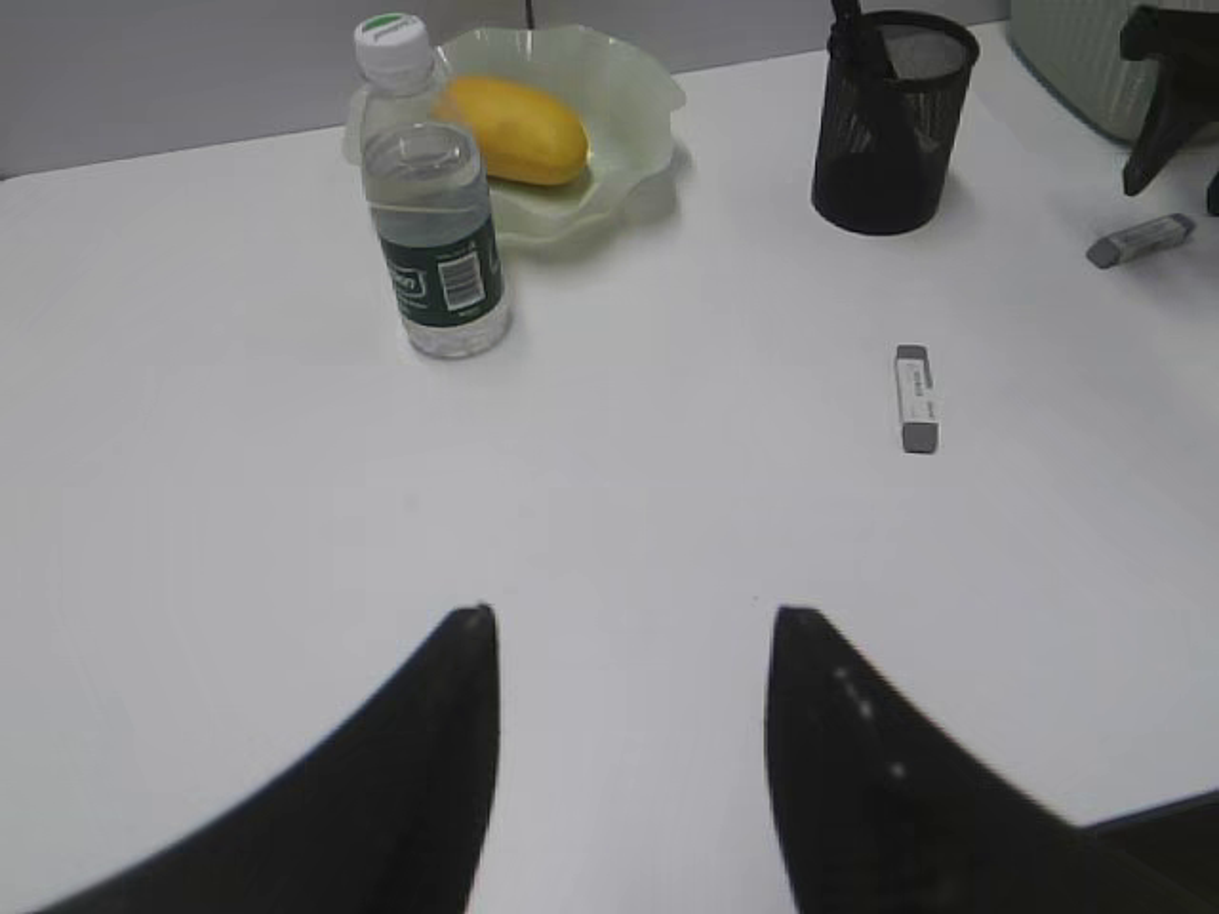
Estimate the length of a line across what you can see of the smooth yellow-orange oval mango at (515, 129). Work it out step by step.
Real size ≈ 6.1 cm
Edge pixels: (505, 178), (525, 85)
Apparent size = √((525 - 505)² + (178 - 85)²) = 95 px
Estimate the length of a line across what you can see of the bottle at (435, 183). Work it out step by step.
Real size ≈ 5.5 cm
Edge pixels: (367, 196), (485, 174)
Apparent size = √((485 - 367)² + (196 - 174)²) = 120 px
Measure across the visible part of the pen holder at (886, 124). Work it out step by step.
Real size ≈ 7.3 cm
Edge pixels: (826, 105), (952, 139)
Apparent size = √((952 - 826)² + (139 - 105)²) = 131 px
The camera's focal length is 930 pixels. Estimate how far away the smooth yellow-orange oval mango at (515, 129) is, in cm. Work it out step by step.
Distance = focal length × real size / apparent size = 930 × 6.1 / 95 = 59.7 cm
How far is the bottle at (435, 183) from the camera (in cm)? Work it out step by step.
Distance = focal length × real size / apparent size = 930 × 5.5 / 120 = 42.6 cm
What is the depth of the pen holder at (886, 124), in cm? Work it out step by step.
Distance = focal length × real size / apparent size = 930 × 7.3 / 131 = 51.8 cm
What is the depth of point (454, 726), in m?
0.094
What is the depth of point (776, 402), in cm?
47.9
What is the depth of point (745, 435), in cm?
46.4
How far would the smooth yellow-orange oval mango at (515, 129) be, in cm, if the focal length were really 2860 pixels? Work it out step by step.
Distance = focal length × real size / apparent size = 2860 × 6.1 / 95 = 183.6 cm
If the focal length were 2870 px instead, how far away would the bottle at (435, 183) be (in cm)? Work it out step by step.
Distance = focal length × real size / apparent size = 2870 × 5.5 / 120 = 131.5 cm
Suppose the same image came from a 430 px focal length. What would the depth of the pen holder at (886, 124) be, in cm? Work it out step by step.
Distance = focal length × real size / apparent size = 430 × 7.3 / 131 = 24.0 cm
